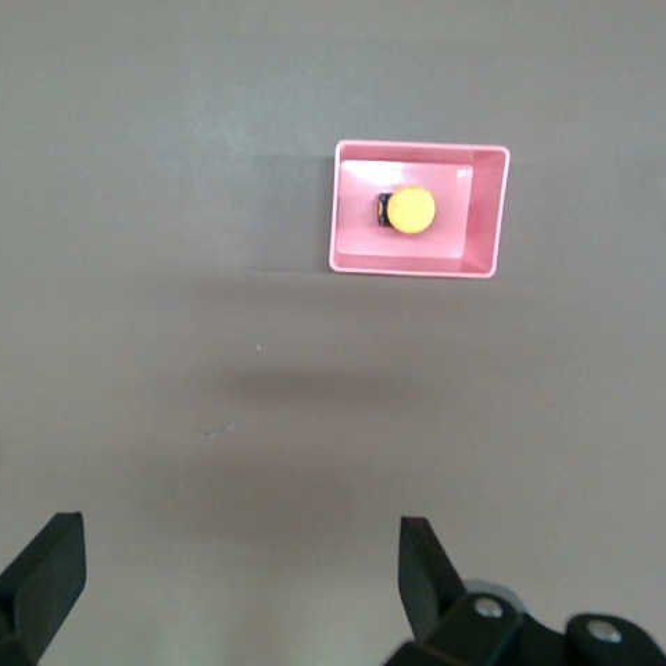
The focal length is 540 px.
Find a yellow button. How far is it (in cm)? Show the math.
Location: (412, 210)
Opposite edges: (386, 210), (434, 210)
Size in the image = 434 - 386 = 48 px
Physical size ≈ 4.0 cm
Depth = focal length × physical size / size in the image = 540 × 4.0 / 48 = 45.0 cm
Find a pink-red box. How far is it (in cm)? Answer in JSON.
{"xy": [418, 265], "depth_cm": 50.4}
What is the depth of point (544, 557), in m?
0.605
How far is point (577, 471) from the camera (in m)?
0.581
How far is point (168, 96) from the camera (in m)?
0.507
